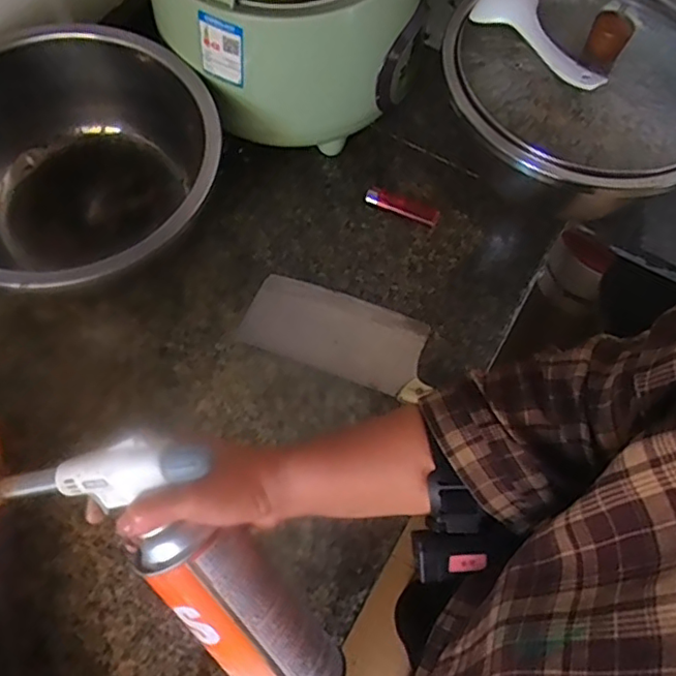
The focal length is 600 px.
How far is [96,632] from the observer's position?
514mm

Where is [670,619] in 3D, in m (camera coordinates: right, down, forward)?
(0.112, 0.094, 0.199)

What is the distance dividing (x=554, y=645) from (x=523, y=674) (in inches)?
0.77

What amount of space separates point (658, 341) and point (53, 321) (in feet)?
1.852

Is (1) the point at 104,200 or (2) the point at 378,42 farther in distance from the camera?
(1) the point at 104,200

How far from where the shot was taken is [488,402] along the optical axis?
13.99 inches

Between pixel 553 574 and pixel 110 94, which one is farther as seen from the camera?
pixel 110 94

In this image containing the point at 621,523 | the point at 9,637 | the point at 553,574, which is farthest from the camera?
the point at 9,637

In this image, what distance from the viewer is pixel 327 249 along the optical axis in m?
0.665

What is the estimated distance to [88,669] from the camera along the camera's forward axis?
1.650 feet

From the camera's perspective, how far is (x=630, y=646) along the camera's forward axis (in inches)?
8.17

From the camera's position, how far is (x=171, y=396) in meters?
0.596

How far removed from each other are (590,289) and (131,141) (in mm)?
1021

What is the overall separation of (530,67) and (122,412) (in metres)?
0.532

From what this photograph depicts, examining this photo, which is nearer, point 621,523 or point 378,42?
point 621,523

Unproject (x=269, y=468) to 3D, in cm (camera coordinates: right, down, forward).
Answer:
(-4.2, 8.0, 37.1)

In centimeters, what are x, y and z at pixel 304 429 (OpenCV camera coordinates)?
(-3.2, 8.8, 58.7)

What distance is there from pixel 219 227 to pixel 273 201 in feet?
0.226

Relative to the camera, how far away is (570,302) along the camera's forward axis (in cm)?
140.8

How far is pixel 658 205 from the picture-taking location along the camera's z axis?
67.2 cm

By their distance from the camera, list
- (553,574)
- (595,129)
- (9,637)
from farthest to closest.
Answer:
(595,129), (9,637), (553,574)

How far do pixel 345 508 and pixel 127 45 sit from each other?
0.500m

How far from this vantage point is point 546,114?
57.5 centimetres
